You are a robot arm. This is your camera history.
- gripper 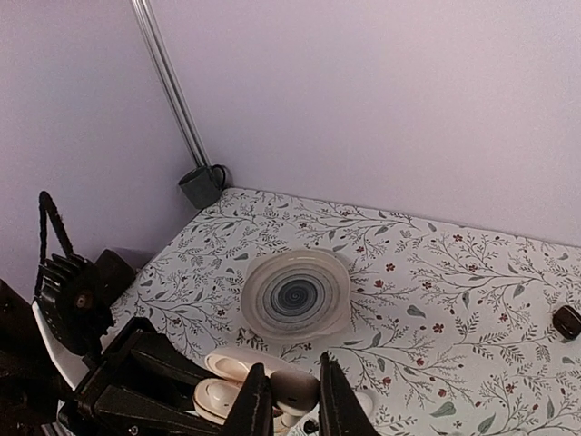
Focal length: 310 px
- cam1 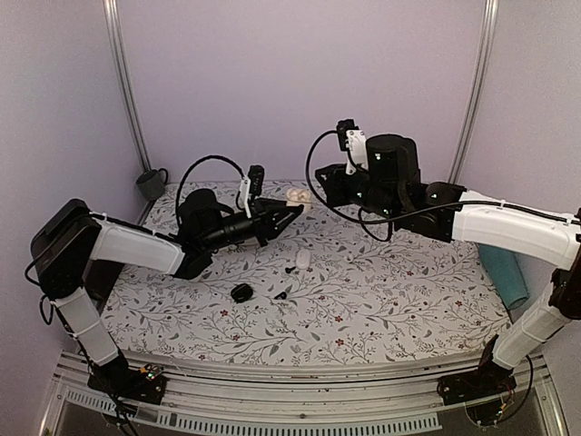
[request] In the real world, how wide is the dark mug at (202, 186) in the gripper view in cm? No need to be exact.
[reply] approximately 12 cm
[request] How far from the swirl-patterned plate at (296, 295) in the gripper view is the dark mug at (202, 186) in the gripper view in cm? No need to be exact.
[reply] approximately 42 cm
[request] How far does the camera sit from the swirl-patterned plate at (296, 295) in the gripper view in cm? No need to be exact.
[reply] approximately 50 cm
